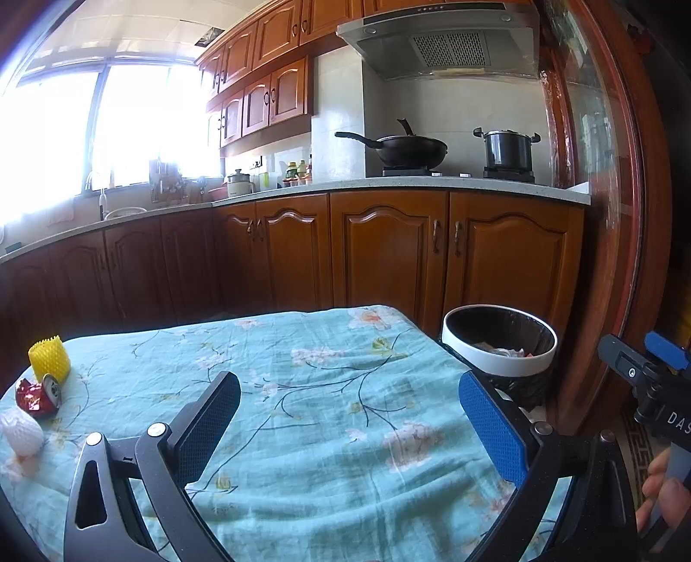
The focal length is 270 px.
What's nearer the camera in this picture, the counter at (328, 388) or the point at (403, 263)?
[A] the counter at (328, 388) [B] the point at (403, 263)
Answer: A
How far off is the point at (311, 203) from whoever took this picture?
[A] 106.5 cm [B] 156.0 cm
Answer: A
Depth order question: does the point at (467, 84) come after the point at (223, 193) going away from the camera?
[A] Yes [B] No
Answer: B
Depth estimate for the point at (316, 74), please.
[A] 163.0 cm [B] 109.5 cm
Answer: B
